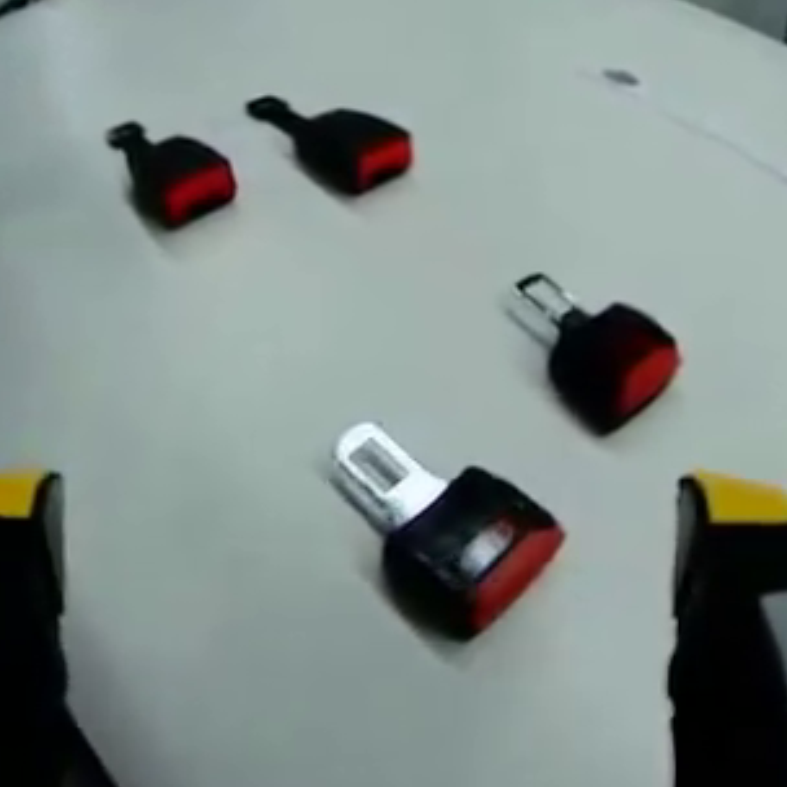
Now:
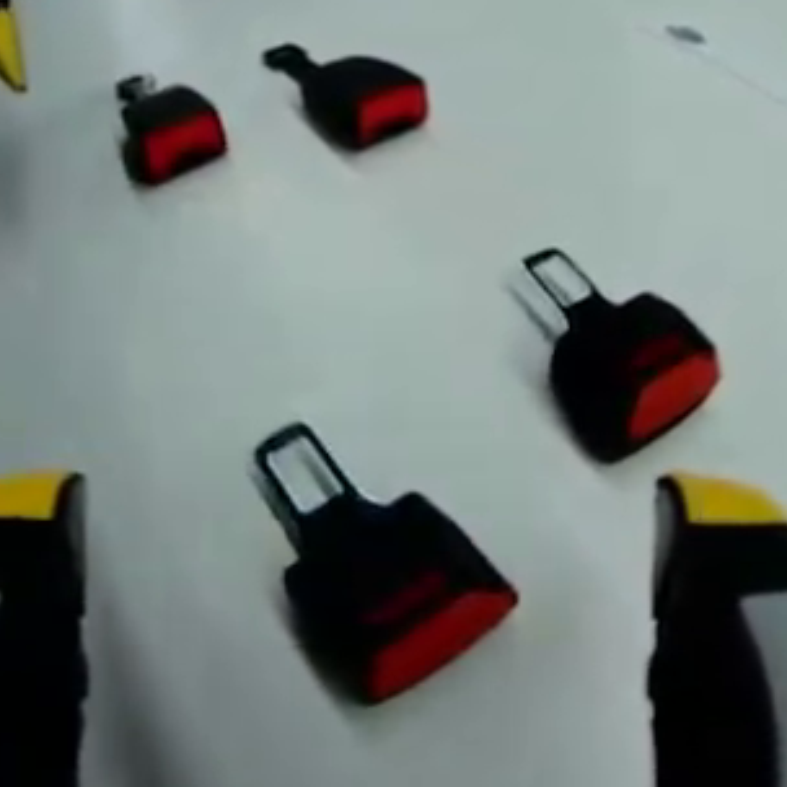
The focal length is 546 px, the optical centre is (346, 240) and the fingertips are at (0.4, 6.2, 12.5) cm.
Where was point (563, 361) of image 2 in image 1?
[557, 361]
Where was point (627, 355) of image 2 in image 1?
[611, 353]
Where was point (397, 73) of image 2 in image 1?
[383, 126]
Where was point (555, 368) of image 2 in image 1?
[552, 367]
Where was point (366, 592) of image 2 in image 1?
[451, 545]
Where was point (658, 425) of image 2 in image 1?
[638, 403]
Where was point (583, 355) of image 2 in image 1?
[574, 356]
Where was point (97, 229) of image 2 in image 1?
[123, 271]
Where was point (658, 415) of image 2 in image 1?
[638, 396]
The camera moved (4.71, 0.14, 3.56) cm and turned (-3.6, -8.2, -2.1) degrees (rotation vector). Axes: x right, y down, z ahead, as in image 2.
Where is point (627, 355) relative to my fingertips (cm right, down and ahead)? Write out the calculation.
In image 1: (611, 353)
Lens distortion: significant, but it mostly cancels in the depth
Corrected for the turn = (611, 353) rotated by (3.6, 8.2, 2.1) degrees = (707, 337)
Disparity in x = 707 - 627 = 80 px
Pixels from centre = 707 - 346 = 361 px
Depth = (focal length * move right - pixels from centre * move ahead) / disparity = (546 * 4.71 - 361 * 3.56) / 80 = (2571.66 - 1285.16) / 80 = 1286.5 / 80 = 16.1 cm
Right of the camera: about 9.4 cm
Down from the camera: about 3.8 cm
Offset = (right, down, depth) - fingertips = (9.4, 3.8, 16.1) - (0.4, 6.2, 12.5) = (9.0, -2.4, 3.6) cm
Between the fingers? no
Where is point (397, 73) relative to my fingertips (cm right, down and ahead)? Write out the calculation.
In image 1: (383, 126)
Lens distortion: small
Corrected for the turn = (383, 126) rotated by (3.6, 8.2, 2.1) degrees = (469, 90)
Disparity in x = 469 - 397 = 72 px
Pixels from centre = 469 - 346 = 123 px
Depth = (focal length * move right - pixels from centre * move ahead) / disparity = (546 * 4.71 - 123 * 3.56) / 72 = (2571.66 - 437.88) / 72 = 2133.78 / 72 = 29.6 cm
Right of the camera: about 2.8 cm
Down from the camera: about -9.4 cm
Offset = (right, down, depth) - fingertips = (2.8, -9.4, 29.6) - (0.4, 6.2, 12.5) = (2.4, -15.6, 17.1) cm
Between the fingers? no
